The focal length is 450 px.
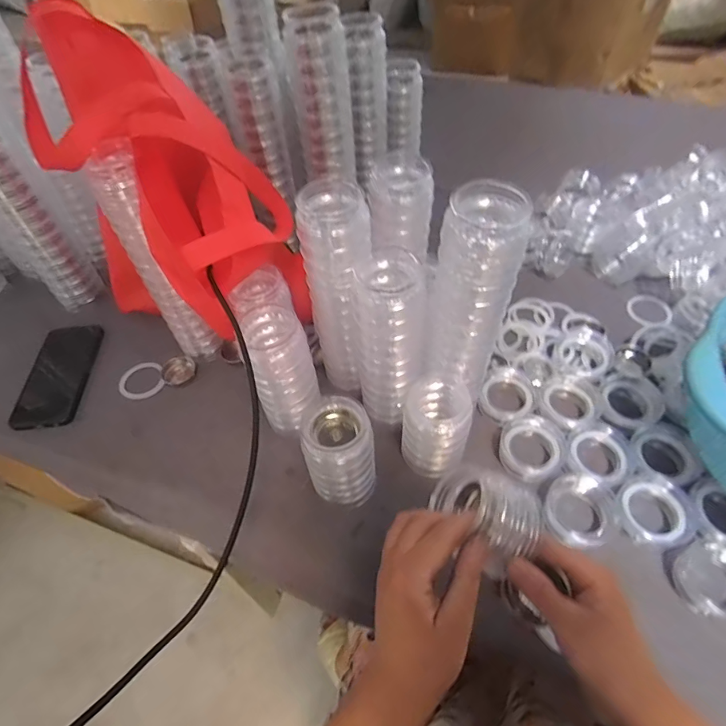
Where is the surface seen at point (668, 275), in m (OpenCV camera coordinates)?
(0.430, -0.123, 0.635)

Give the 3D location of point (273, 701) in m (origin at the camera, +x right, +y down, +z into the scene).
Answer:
(-0.189, 0.713, 0.952)

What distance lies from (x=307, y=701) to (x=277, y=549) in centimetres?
70.9

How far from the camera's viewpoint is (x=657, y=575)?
1.419 ft

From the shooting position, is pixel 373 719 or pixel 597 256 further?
pixel 597 256

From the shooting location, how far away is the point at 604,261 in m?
0.67

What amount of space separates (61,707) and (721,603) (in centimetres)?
124.4

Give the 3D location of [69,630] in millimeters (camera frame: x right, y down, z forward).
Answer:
(-678, 619, 1042)

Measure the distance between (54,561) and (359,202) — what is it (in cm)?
123.8

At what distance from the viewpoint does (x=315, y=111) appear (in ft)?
1.77

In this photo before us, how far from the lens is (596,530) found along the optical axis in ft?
1.50

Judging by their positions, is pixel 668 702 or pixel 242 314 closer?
pixel 668 702

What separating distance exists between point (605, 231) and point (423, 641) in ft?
2.08

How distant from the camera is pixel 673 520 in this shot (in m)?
0.46

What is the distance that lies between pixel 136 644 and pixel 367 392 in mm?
972

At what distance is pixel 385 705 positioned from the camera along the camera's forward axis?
262 millimetres

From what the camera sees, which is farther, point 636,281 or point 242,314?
point 636,281

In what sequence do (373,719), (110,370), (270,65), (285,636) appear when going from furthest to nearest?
(285,636) > (110,370) > (270,65) > (373,719)

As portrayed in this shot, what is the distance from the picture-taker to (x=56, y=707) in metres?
0.97

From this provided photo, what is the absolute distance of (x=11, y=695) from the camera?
97.3cm

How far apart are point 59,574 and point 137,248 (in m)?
1.03

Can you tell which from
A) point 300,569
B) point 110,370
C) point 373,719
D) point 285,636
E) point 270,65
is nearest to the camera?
point 373,719

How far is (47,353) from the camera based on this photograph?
0.84m
